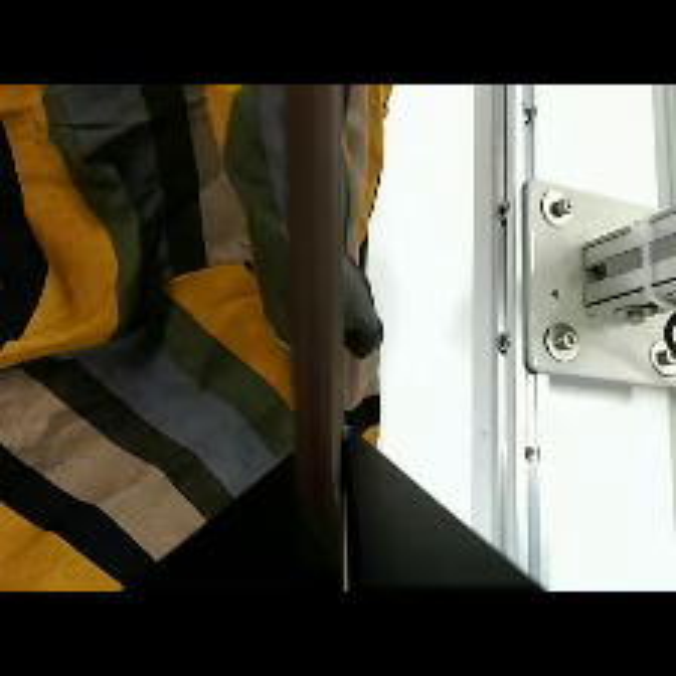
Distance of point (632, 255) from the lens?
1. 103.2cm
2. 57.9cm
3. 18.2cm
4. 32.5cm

4

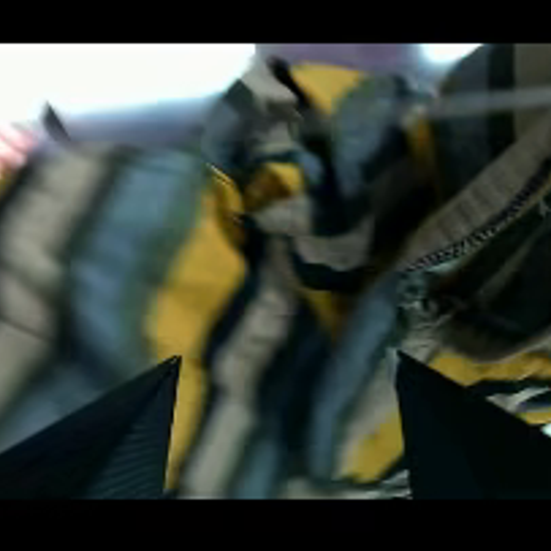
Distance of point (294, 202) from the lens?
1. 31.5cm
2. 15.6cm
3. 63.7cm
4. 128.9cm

1

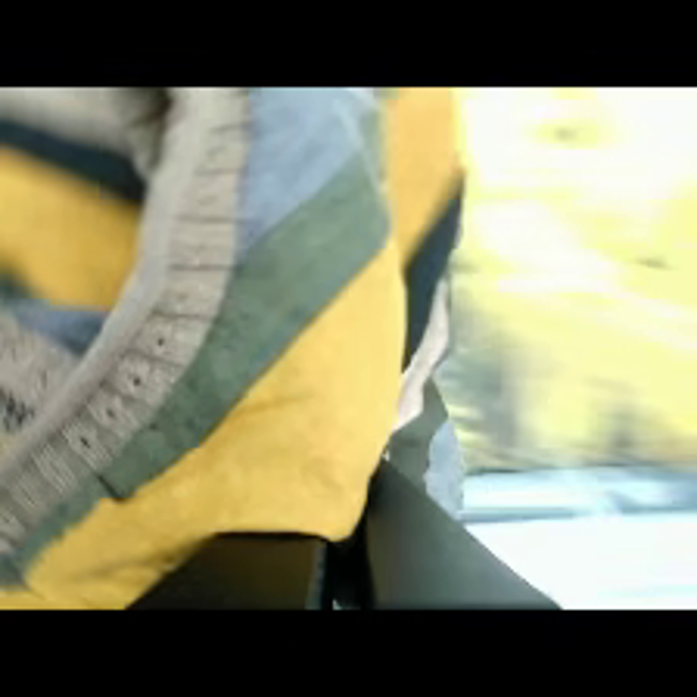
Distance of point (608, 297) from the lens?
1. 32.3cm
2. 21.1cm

1

